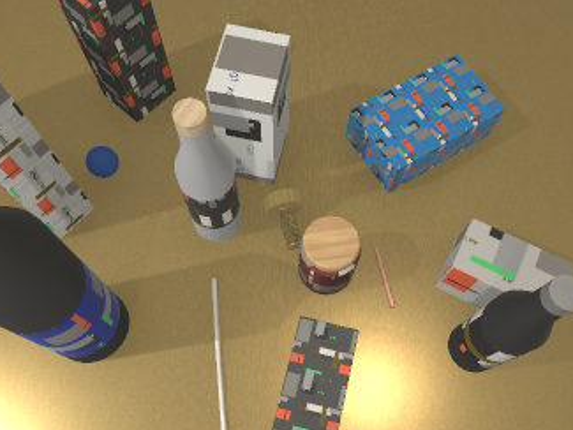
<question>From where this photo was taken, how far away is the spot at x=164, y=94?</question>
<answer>Looks like 765 millimetres.</answer>
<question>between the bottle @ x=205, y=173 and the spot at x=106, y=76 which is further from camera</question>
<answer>Looks like the spot at x=106, y=76.</answer>
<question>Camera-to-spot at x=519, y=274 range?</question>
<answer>Estimated at 596 millimetres.</answer>
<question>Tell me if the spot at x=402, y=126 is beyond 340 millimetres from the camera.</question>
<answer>Yes</answer>
